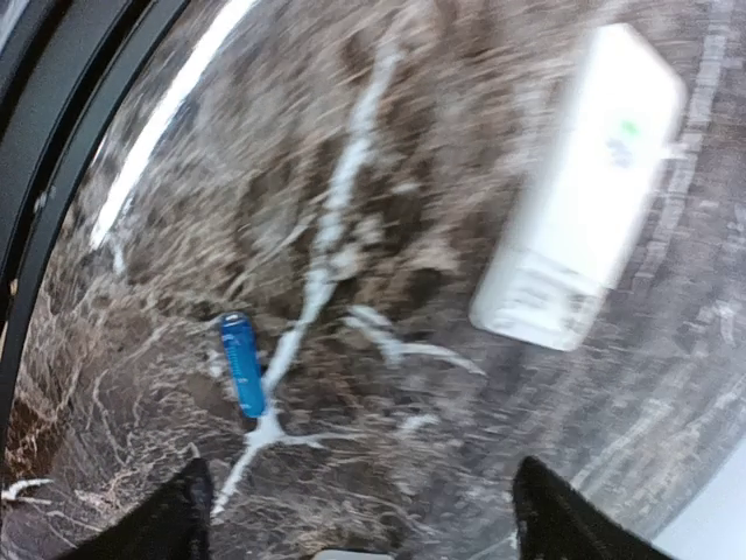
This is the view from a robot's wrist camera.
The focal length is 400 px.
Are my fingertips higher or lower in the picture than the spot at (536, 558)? Higher.
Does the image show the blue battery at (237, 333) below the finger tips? No.
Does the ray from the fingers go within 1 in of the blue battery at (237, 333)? No.
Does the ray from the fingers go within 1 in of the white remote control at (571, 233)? No.
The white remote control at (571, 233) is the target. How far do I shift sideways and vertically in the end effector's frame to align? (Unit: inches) Right: 3.1 in, then up: 1.7 in.
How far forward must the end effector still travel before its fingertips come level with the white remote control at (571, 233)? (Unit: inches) About 2.8 in.
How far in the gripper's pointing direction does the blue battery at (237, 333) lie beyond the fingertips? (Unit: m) About 0.054 m.
